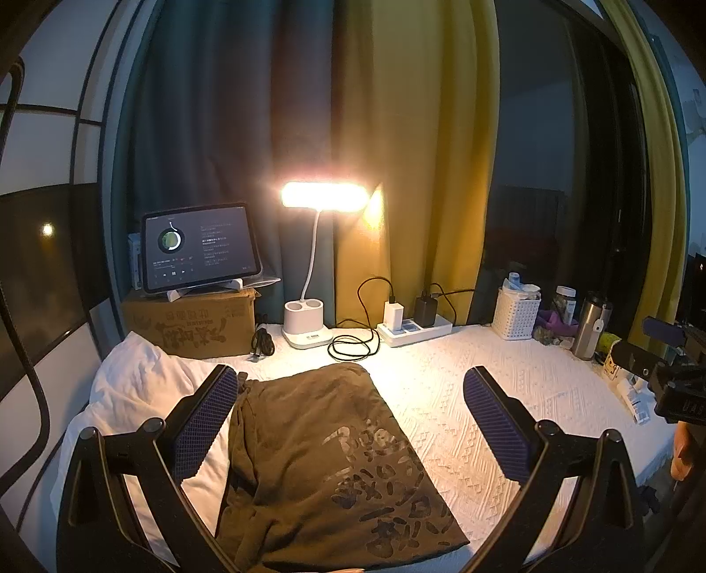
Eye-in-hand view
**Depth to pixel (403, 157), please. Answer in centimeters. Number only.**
48.3

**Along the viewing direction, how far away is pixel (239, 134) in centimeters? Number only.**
44.6

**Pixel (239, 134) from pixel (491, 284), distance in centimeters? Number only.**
68.5

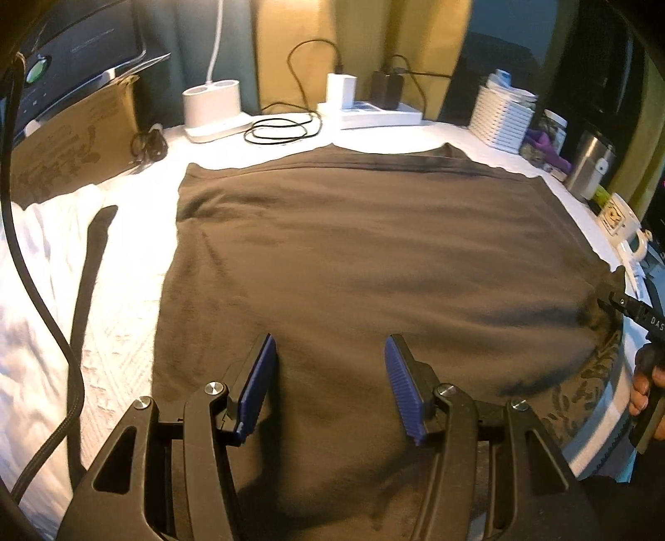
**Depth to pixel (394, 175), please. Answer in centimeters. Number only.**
25.7

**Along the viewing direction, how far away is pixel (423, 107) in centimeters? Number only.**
39.8

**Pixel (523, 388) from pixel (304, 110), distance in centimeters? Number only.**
47.6

